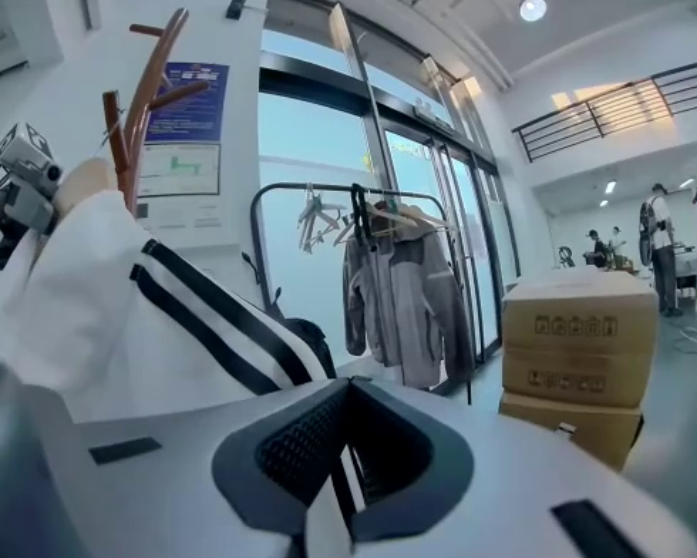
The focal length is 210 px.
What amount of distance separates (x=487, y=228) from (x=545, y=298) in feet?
7.716

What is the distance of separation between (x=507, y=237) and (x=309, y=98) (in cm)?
307.2

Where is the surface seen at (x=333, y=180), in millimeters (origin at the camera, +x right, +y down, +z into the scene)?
(-96, -621, 1269)

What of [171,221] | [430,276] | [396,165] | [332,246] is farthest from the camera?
[396,165]

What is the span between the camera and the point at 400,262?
35.17 inches

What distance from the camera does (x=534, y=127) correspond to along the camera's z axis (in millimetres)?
2811

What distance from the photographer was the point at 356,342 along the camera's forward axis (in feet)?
3.572

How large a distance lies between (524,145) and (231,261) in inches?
204.52

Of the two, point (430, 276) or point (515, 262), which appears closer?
point (430, 276)

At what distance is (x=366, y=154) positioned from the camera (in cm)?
146.1

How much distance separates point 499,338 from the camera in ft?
7.447

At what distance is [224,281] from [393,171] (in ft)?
4.352

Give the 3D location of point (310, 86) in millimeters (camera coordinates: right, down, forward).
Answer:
(-272, -1340, 1172)

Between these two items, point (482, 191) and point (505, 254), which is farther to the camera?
point (505, 254)

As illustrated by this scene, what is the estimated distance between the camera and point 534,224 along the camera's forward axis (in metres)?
2.747

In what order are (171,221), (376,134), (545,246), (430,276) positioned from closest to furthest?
(171,221) < (430,276) < (376,134) < (545,246)

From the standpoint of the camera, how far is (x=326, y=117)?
1311mm

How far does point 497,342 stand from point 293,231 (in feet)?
8.543

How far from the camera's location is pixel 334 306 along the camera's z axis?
1.122 metres

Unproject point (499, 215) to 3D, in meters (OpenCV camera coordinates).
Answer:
(2.186, -0.899, 2.629)

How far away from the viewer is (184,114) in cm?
54.8

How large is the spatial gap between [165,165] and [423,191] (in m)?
1.764

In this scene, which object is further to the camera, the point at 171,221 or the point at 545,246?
the point at 545,246
